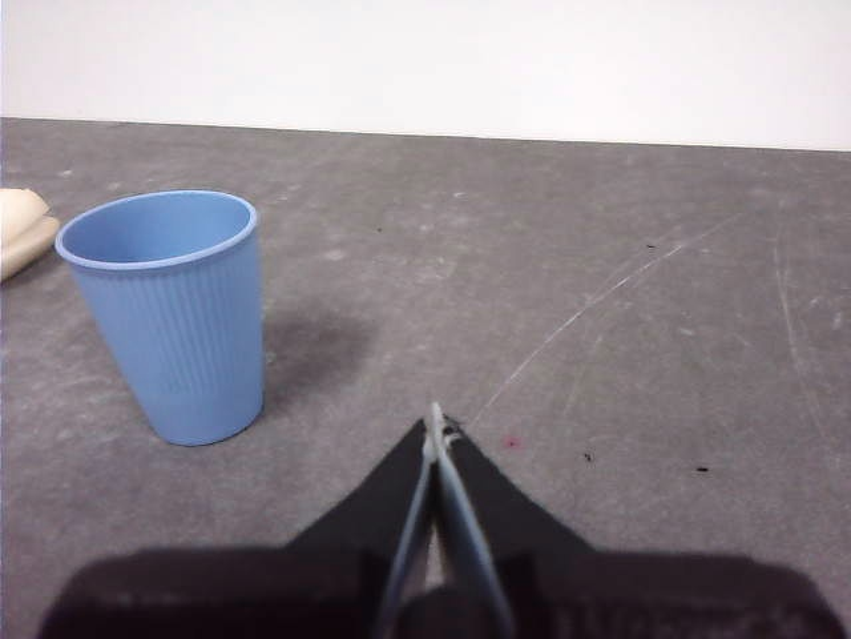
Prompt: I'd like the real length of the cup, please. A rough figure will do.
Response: Approximately 122 millimetres.

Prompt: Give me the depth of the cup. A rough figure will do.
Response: 235 millimetres from the camera.

